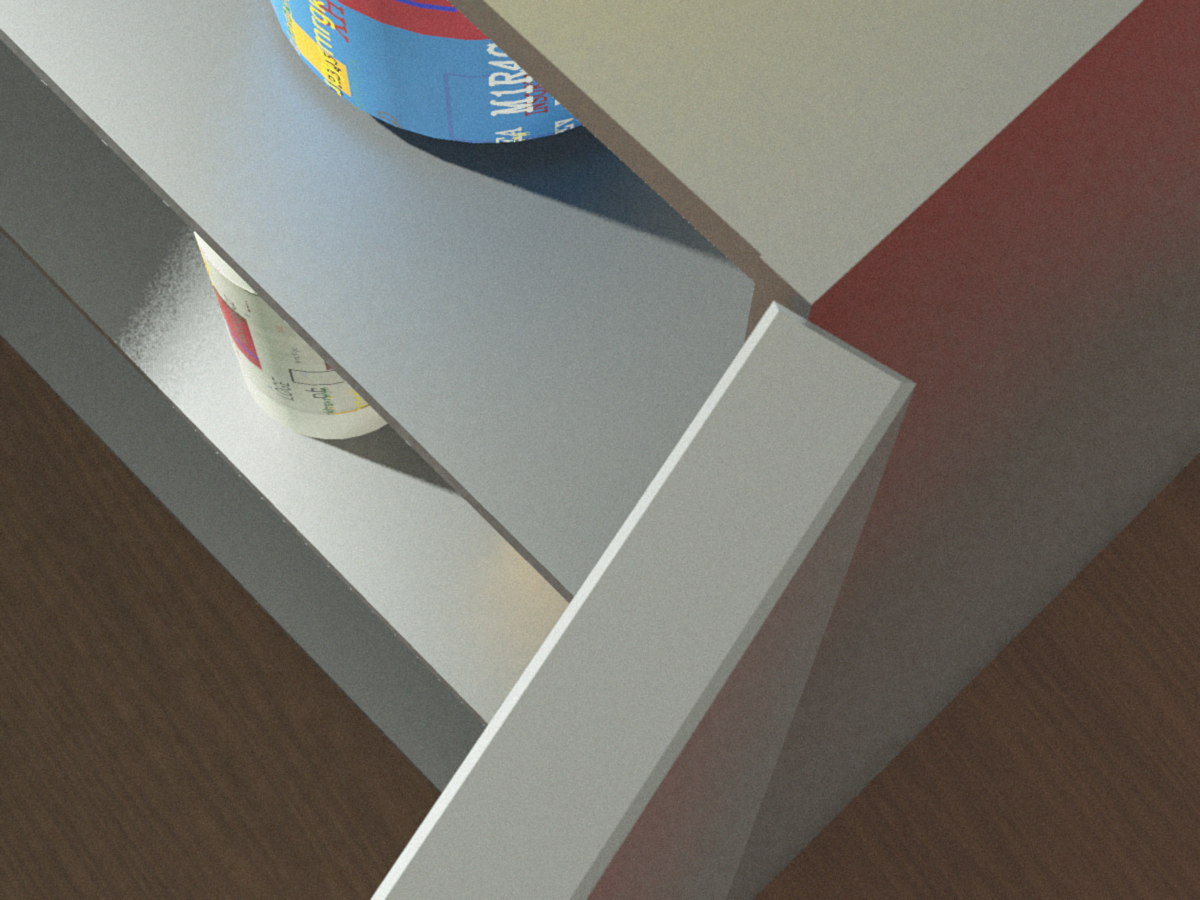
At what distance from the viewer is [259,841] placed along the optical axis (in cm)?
65.0

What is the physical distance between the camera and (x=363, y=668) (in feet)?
2.168

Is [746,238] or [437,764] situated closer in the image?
[746,238]

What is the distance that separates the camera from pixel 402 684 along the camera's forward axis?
2.163 ft

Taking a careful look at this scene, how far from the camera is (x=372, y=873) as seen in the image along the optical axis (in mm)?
647

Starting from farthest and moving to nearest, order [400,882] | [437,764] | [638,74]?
[437,764], [638,74], [400,882]

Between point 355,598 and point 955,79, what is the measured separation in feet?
1.565

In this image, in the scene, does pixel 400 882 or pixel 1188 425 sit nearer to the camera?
pixel 400 882

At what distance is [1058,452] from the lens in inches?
16.44

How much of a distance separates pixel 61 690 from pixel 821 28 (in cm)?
49.7

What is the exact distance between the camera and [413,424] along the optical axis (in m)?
0.359

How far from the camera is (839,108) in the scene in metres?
0.206

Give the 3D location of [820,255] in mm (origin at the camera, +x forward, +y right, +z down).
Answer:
(201, 19, -17)

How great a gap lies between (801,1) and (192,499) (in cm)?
49.0

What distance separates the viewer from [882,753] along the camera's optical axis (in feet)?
2.019

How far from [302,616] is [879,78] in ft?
1.568

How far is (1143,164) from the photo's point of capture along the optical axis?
271 millimetres

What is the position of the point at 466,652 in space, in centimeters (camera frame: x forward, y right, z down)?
(50.5, -2.9, 4.3)

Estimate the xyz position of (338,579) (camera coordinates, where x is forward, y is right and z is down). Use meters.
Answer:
(0.670, -0.074, 0.037)

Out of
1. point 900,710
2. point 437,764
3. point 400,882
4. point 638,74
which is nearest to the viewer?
point 400,882

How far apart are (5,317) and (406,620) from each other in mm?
244

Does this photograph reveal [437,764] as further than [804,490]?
Yes

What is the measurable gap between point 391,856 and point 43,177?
21.6 cm
